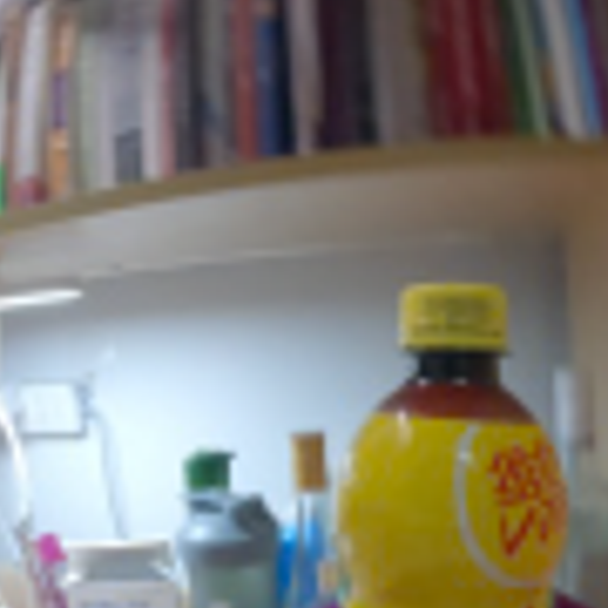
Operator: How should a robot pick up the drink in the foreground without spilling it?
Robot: Grip its body gently, keeping it upright
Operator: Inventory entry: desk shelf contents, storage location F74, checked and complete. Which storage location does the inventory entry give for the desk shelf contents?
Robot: F74
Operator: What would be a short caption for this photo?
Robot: Bottles beneath a shelf of books
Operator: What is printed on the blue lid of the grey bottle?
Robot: Its lid is green, not blue; no print is readable
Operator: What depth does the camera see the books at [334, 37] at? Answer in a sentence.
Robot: The books at [334, 37] sits about 16.7 inches away.
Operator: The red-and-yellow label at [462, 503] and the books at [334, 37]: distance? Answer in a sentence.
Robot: My estimate is 16.1 inches.
